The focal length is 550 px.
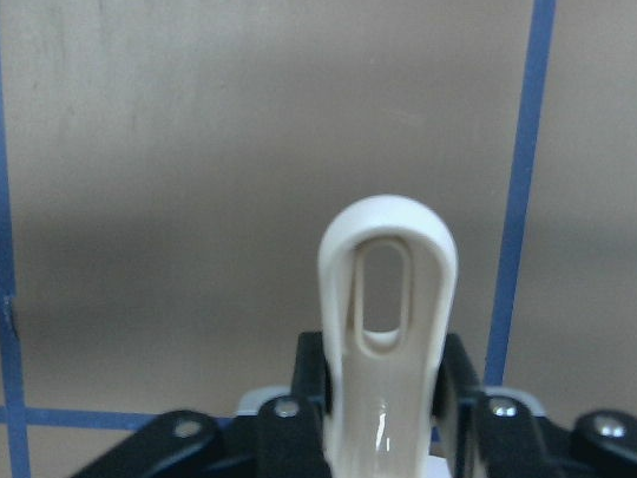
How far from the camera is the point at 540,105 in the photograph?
0.242 m

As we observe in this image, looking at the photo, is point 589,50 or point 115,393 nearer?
point 589,50

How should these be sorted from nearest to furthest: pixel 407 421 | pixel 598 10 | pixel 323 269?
1. pixel 323 269
2. pixel 407 421
3. pixel 598 10

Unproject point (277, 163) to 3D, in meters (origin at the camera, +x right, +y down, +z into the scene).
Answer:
(-0.019, -0.035, 0.250)

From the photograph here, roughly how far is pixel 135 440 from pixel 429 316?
0.249 ft

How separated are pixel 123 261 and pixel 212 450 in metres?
0.178

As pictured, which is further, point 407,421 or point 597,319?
point 597,319

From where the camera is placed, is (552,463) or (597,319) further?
(597,319)

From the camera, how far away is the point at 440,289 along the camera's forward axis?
0.135 metres

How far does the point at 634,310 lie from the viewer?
10.18 inches

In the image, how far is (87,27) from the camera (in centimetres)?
24.1

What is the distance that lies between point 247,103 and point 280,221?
0.181ft

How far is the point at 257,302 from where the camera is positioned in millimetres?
263

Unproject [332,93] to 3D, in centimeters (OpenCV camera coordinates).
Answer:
(0.6, -6.5, 24.4)

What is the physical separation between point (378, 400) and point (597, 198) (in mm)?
159

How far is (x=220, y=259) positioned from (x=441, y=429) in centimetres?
15.0

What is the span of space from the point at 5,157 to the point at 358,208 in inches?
7.84

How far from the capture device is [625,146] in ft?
0.801

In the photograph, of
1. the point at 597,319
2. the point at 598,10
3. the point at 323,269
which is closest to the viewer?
the point at 323,269

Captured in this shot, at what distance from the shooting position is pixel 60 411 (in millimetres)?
277

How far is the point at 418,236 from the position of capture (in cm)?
12.9

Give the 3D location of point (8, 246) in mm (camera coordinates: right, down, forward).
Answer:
(-146, 3, 262)

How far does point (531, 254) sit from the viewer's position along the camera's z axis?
25.6cm
